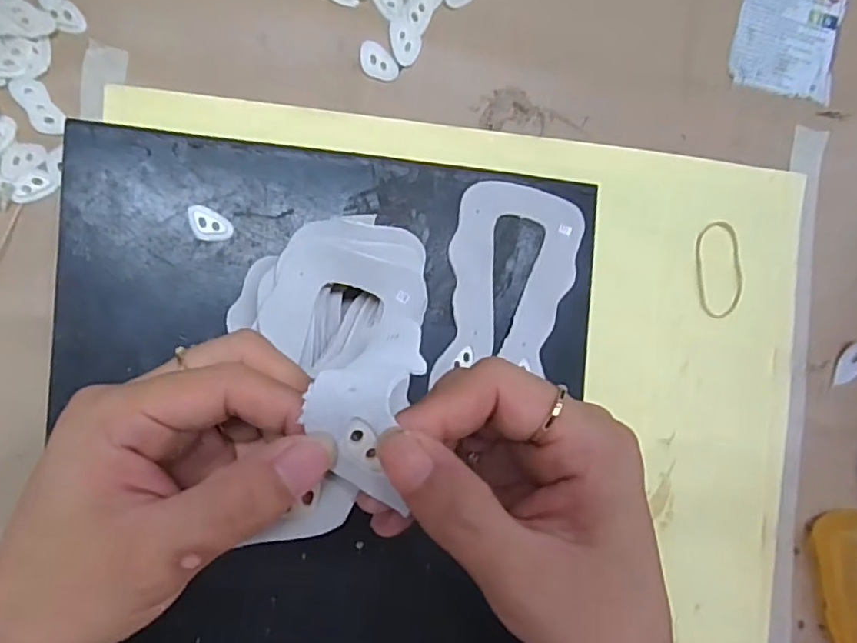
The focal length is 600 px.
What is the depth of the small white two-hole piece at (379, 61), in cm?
35.5
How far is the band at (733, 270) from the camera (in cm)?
38.6
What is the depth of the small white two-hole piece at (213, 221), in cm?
32.5
